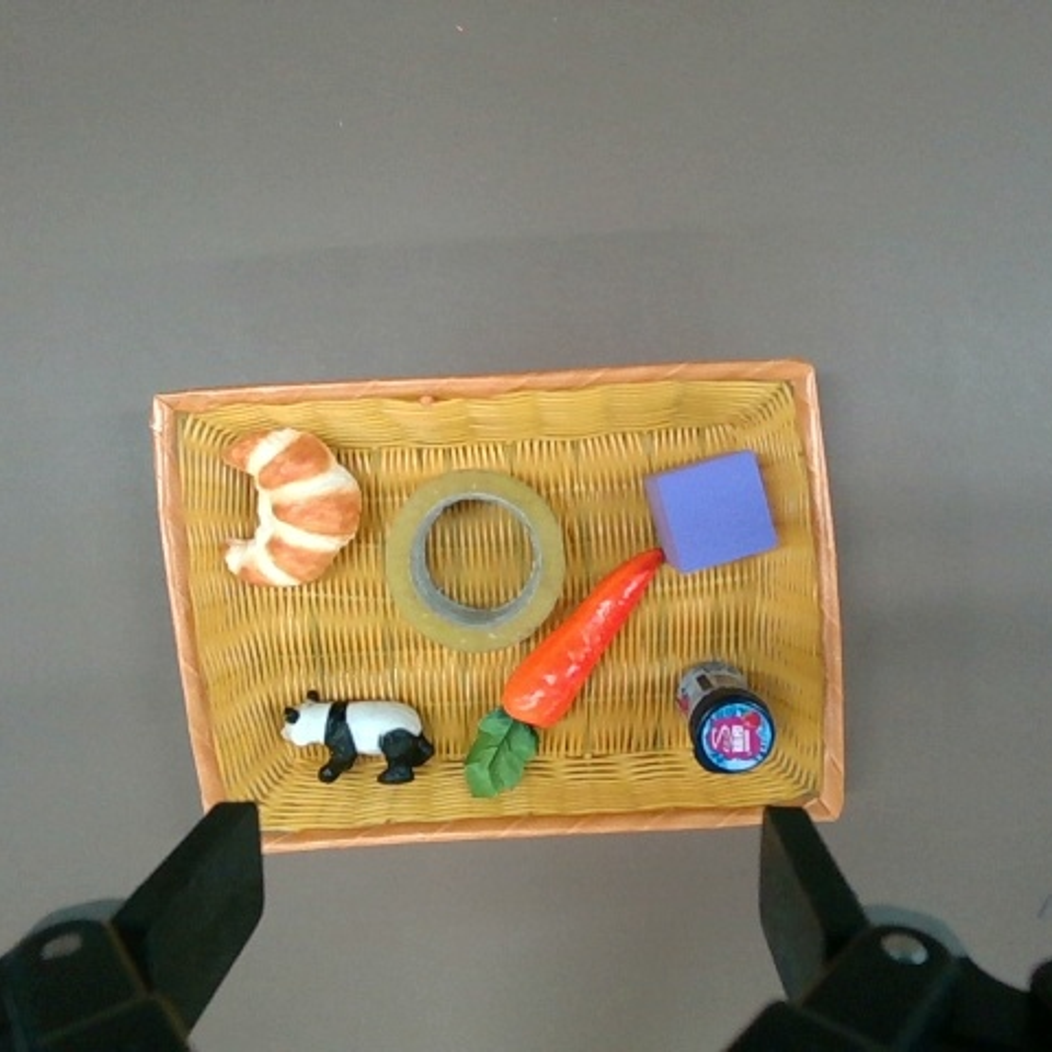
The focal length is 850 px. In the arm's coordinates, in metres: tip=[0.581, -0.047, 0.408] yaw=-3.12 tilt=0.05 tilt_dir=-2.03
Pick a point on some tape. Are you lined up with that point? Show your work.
Tape: at (478, 557)
Going straight down, the gripper lands at: (535, 609)
Offset right in the image ~ -0.038 m
Offset up in the image ~ 0.030 m
Image right, in the arm's axes = (cos(yaw), sin(yaw)) = (cos(-3.12), sin(-3.12)) = (-1.000, -0.022)
Image up, in the arm's axes = (-sin(yaw), cos(yaw)) = (0.022, -1.000)
Move = offset right * image right + offset up * image up = -0.038 * (-1.000, -0.022) + 0.030 * (0.022, -1.000) = (0.039, -0.029) m
New position = tip + move = (0.581, -0.047) + (0.039, -0.029) = (0.620, -0.076) m
Distance to move = sqrt(0.039**2 + (-0.029)**2) = 0.049 m
Lined up (within 0.02 m)? 0.049 >= 0.02, so no
